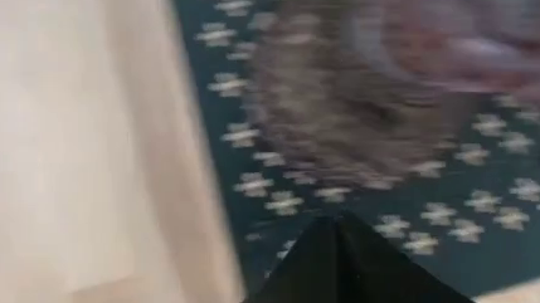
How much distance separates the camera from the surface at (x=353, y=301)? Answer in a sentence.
From where the picture was taken, the surface at (x=353, y=301) is about 81 mm away.
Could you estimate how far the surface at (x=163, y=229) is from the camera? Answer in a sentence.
Seen from the camera, the surface at (x=163, y=229) lies at a depth of 267 mm.
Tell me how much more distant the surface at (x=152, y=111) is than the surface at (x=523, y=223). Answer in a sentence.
Compared with the surface at (x=523, y=223), the surface at (x=152, y=111) is farther from the lens by 137 mm.
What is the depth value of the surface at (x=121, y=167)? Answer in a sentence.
From the viewpoint of this photo, the surface at (x=121, y=167) is 267 mm away.
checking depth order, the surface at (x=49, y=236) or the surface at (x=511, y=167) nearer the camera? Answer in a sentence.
Of the two, the surface at (x=49, y=236) and the surface at (x=511, y=167), the one nearest the camera is the surface at (x=511, y=167).
